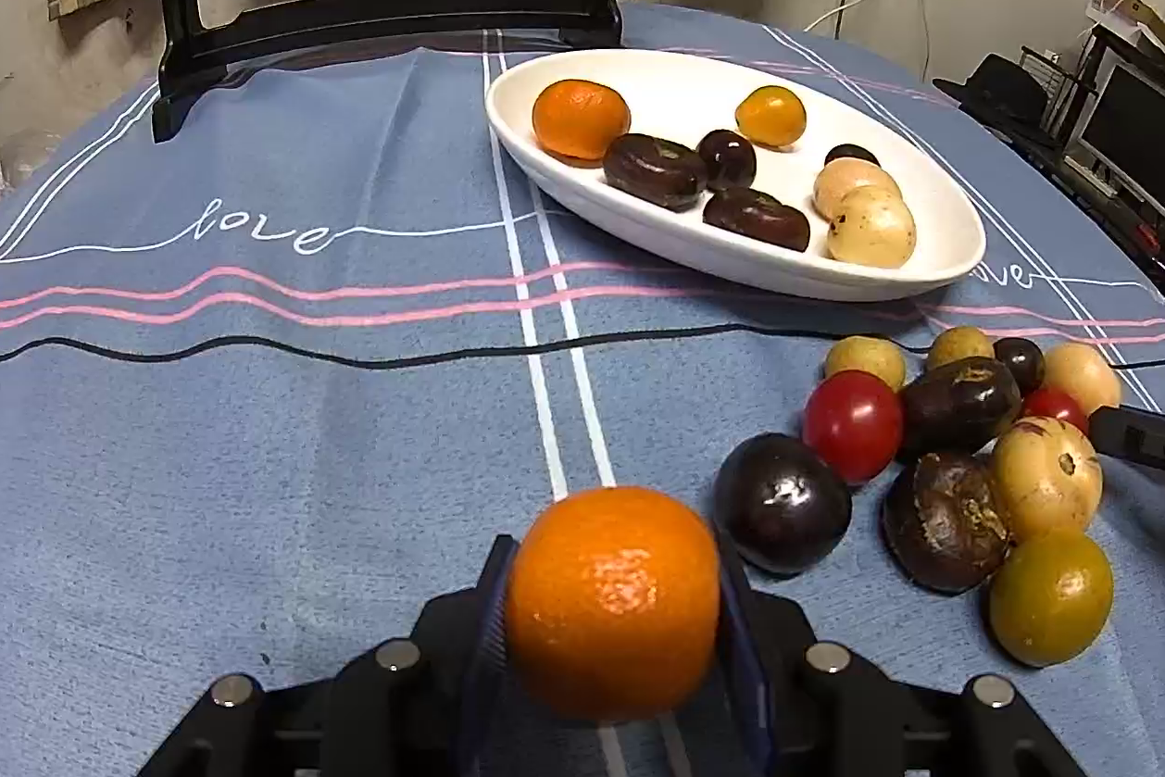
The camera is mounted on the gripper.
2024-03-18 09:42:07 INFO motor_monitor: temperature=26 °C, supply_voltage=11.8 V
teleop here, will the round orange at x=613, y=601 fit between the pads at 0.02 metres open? No
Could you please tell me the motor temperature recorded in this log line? The recorded motor temperature is 26 °C.
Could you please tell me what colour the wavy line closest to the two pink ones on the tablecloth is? Black
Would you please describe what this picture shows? A black gripper holds an orange fruit over a patterned blue tablecloth, with a group of assorted fruits to the right and more in a white oval dish behind.
